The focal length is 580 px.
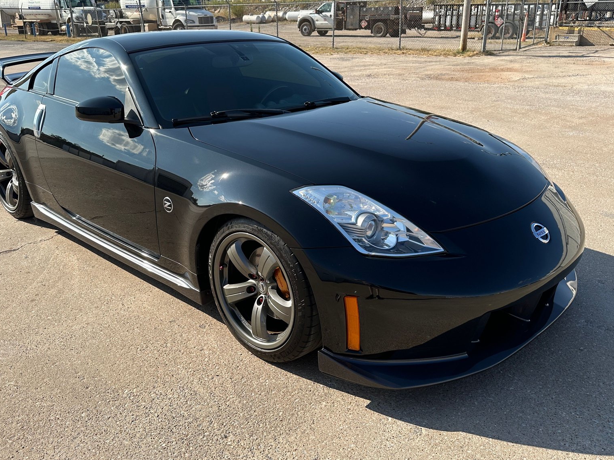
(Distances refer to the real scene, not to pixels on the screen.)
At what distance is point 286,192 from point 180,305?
1253 mm

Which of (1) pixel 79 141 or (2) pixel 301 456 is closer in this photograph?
(2) pixel 301 456

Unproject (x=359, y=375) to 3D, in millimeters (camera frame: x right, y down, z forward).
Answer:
(206, 577, 2324)

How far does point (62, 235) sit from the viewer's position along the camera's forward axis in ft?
14.7

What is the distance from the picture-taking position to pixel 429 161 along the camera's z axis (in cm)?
281

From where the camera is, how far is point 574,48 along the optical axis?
770 inches

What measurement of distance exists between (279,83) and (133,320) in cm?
169

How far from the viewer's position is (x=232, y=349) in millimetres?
2919

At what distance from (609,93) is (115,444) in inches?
415

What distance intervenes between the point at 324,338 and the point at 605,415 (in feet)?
3.83

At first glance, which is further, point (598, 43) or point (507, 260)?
point (598, 43)

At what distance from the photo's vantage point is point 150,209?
9.98 ft

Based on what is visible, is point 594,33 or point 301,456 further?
point 594,33

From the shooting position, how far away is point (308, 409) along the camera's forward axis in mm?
2475

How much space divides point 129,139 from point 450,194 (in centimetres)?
172

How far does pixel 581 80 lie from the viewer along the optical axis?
39.8 ft

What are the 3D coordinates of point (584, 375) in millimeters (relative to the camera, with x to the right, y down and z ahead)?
(1230, 647, 2632)

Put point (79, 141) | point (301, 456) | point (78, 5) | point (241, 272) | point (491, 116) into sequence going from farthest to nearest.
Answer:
point (78, 5), point (491, 116), point (79, 141), point (241, 272), point (301, 456)

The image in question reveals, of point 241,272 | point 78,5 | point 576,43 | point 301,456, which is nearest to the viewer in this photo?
point 301,456

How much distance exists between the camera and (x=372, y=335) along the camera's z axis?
2333 millimetres

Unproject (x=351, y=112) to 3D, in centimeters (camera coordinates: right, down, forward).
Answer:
(26, -70, 345)

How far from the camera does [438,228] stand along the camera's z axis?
7.91 feet

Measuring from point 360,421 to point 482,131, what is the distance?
202 centimetres
